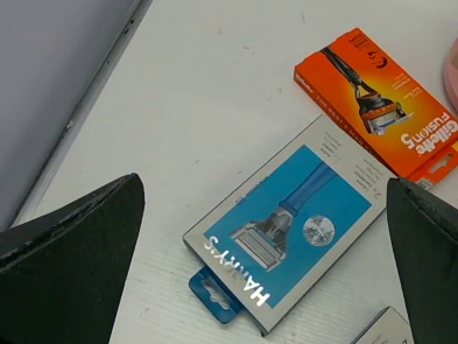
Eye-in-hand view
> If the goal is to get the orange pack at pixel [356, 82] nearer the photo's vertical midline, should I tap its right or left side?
Right.
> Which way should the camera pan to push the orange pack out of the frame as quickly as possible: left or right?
Left.
